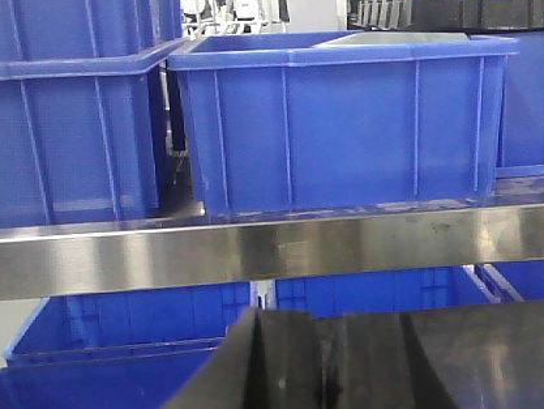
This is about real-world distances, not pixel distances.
Query: Compute the norm of the vector from the spot at pixel (459, 46) to the spot at pixel (471, 284).
Result: 0.782 m
Query: I'm wondering how far the spot at pixel (362, 343) is from the spot at pixel (168, 371).
Result: 1.064 m
Query: Looking at this photo, what's the depth of the spot at pixel (362, 343)?
Result: 0.102 m
Query: which one closer to camera, the spot at pixel (459, 46) or the spot at pixel (471, 284)?
Result: the spot at pixel (459, 46)
Query: Check whether the distance from the camera to the spot at pixel (168, 371) is below 0.81 m.
Result: no
Query: In this picture, how far from the camera is the spot at pixel (103, 69)?
Result: 0.601 m
Query: Tell me the distance from the viewpoint to the spot at pixel (534, 116).
Result: 0.761 m
